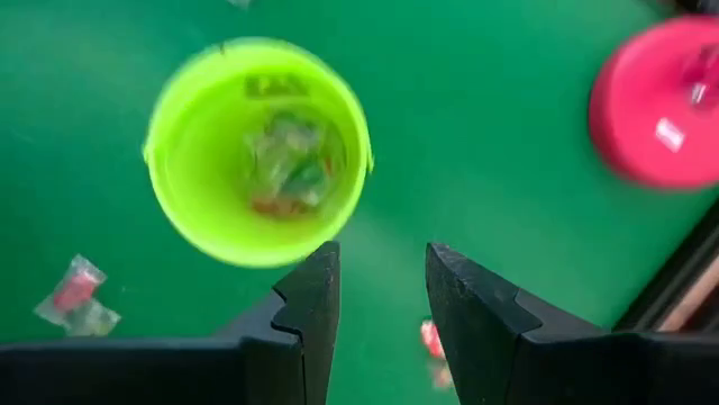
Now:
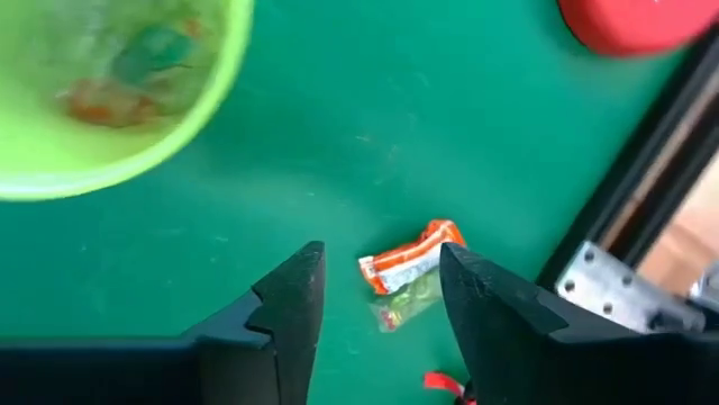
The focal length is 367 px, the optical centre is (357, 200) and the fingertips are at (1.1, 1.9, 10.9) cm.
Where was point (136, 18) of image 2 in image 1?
[300, 158]
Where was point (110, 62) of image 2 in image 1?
[282, 184]
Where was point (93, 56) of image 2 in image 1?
[274, 181]
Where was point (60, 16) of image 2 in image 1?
[260, 159]
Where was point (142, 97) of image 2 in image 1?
[294, 203]
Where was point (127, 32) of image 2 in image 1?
[292, 169]
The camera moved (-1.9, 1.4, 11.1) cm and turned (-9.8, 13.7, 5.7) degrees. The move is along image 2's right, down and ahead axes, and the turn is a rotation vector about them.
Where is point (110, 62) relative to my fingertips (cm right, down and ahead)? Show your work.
Same point in image 1: (282, 184)
Lens distortion: small
With the camera's turn undone = (282, 184) rotated by (9.8, -13.7, -5.7) degrees = (176, 129)
Shift in y = 129 - 62 = 67 px
Pixels from centre = 129 - 200 = -71 px
Depth = (focal length · move down - pixels from centre · move ahead) / shift = (367 · 1.4 - (-71) · 11.1) / 67 = (513.8 - (-788.1)) / 67 = 1301.9 / 67 = 19.4 cm
Right of the camera ≈ -13.2 cm
Down from the camera ≈ -7.4 cm
Offset = (right, down, depth) - fingertips = (-13.2, -7.4, 19.4) - (1.1, 1.9, 10.9) = (-14.3, -9.3, 8.5) cm
Between the fingers? no
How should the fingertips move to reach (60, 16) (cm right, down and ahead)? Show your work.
Same point in image 1: (260, 159)
Lens distortion: small
With the camera's turn undone = (260, 159) rotated by (9.8, -13.7, -5.7) degrees = (144, 102)
Shift in y = 102 - 16 = 86 px
Pixels from centre = 102 - 200 = -98 px
Depth = (focal length · move down - pixels from centre · move ahead) / shift = (367 · 1.4 - (-98) · 11.1) / 86 = (513.8 - (-1087.8)) / 86 = 1601.6 / 86 = 18.6 cm
Right of the camera ≈ -15.3 cm
Down from the camera ≈ -9.5 cm
Offset = (right, down, depth) - fingertips = (-15.3, -9.5, 18.6) - (1.1, 1.9, 10.9) = (-16.4, -11.4, 7.7) cm
Between the fingers? no
